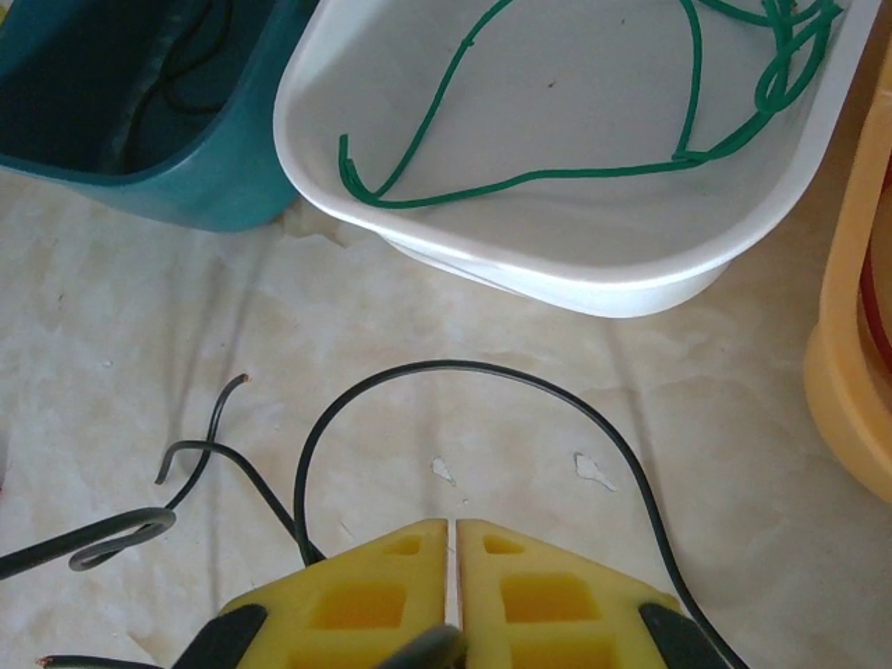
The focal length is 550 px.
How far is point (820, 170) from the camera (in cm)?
18.5
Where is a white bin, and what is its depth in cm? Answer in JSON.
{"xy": [600, 286], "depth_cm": 13.2}
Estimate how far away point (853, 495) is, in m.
0.16
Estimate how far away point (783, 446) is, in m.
0.17
